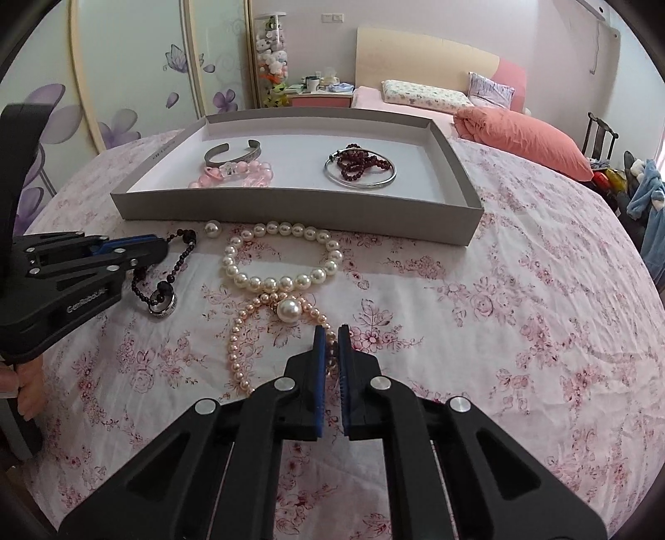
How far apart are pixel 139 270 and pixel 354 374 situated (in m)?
0.17

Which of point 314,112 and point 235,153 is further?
point 314,112

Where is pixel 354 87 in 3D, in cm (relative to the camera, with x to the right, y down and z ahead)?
(18.3, -147.8, 169.0)

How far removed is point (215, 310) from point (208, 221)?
0.07m

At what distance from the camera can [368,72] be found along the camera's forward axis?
1579 mm

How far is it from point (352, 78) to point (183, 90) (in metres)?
1.33

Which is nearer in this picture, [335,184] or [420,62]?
[335,184]

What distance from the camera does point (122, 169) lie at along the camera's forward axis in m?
0.29

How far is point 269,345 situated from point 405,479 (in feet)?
0.33

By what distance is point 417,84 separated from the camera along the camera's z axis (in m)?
1.52

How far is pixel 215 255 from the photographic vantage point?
0.549ft

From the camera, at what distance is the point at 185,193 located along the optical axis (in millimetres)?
165

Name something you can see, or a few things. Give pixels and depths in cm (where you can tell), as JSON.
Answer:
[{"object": "white pearl bracelet", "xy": [283, 258]}, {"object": "dark red bead string", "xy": [362, 160]}, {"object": "silver cuff", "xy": [233, 153], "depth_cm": 27.0}, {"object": "loose single pearl", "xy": [212, 229], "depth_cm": 17.3}, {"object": "peach pearl strand", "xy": [249, 332]}, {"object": "flowered bedspread", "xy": [478, 291], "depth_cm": 14.8}]

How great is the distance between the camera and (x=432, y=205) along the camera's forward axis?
148 mm

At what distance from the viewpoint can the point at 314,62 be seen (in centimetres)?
160.4

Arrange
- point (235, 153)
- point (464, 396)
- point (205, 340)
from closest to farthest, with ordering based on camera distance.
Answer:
point (464, 396)
point (205, 340)
point (235, 153)

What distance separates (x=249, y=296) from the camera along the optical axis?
0.479 ft

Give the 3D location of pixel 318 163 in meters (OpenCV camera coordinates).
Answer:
(-0.014, -0.107, 0.244)
